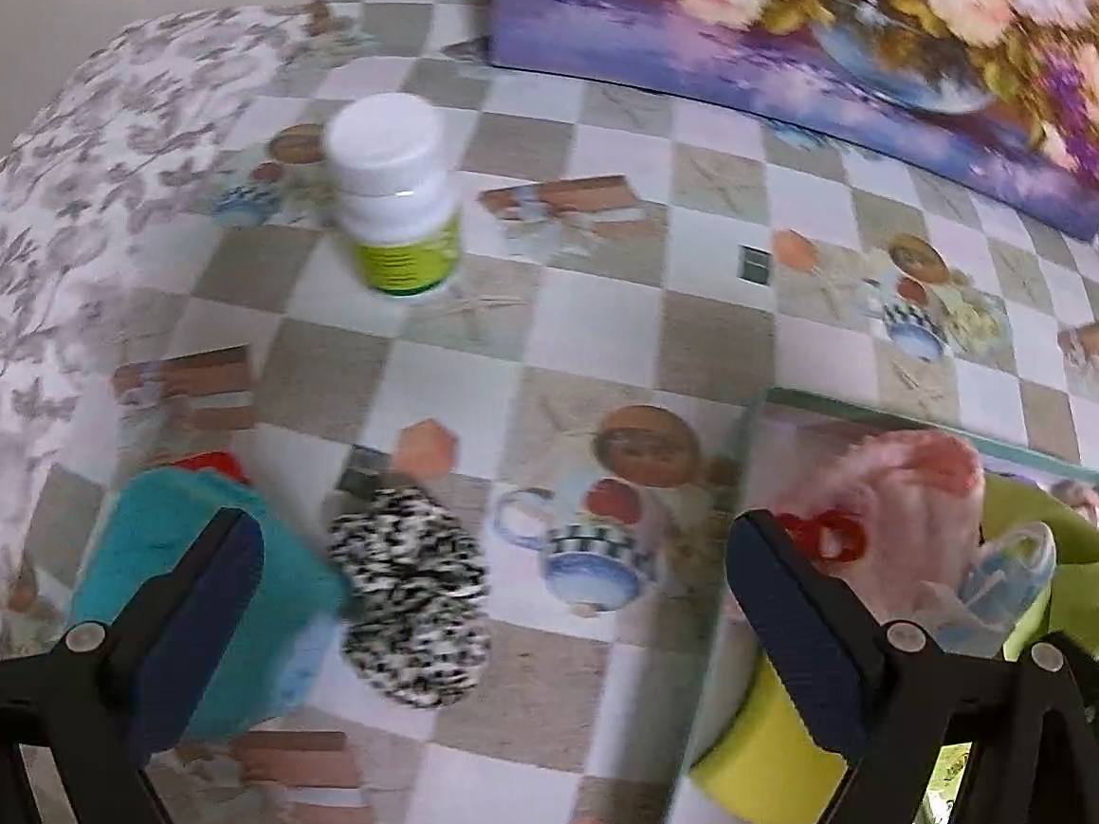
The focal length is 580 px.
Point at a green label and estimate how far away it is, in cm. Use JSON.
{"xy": [406, 267], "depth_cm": 27.1}
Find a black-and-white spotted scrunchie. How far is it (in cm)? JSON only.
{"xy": [416, 571], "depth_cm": 22.1}
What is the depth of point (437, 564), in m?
0.219
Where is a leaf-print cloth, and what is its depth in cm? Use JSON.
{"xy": [31, 297], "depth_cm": 32.4}
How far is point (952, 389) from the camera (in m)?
0.269
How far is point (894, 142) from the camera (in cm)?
34.9
